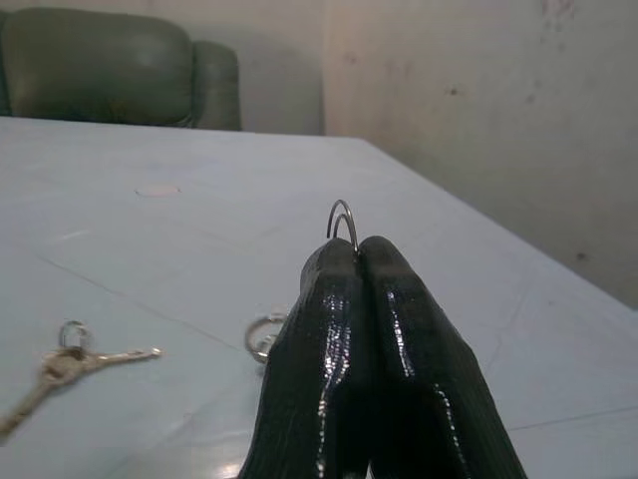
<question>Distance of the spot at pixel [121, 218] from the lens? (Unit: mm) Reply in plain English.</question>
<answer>The camera sees the spot at pixel [121, 218] at a depth of 415 millimetres.</answer>
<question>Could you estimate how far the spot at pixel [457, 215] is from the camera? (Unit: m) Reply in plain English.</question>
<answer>The z-distance from the camera to the spot at pixel [457, 215] is 0.500 metres.</answer>
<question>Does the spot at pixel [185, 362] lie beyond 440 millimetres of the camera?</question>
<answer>No.</answer>
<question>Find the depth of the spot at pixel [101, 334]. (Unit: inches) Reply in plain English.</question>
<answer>The distance from the camera to the spot at pixel [101, 334] is 9.7 inches.</answer>
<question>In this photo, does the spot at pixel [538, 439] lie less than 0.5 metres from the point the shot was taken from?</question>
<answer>Yes.</answer>
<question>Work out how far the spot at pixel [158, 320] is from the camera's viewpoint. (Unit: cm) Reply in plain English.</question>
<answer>The depth of the spot at pixel [158, 320] is 26.4 centimetres.</answer>
